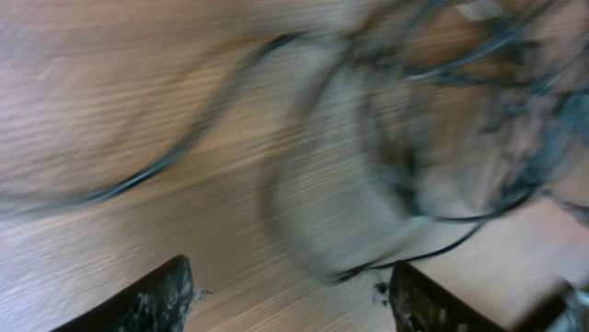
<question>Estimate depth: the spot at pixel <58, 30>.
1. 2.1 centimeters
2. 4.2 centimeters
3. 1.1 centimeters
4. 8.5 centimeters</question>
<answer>4</answer>
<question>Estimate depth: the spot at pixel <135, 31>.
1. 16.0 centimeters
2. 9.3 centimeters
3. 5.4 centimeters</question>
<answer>2</answer>
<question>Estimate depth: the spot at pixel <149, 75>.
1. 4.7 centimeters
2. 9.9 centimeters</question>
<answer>2</answer>
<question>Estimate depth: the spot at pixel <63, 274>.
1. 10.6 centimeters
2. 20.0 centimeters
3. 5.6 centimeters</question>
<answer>1</answer>
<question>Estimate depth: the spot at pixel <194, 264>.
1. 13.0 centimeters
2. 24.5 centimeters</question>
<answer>1</answer>
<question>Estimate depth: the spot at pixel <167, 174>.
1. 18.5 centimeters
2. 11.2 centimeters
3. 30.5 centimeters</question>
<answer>2</answer>
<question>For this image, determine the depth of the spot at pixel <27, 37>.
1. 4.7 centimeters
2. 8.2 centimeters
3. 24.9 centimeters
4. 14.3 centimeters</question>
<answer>2</answer>
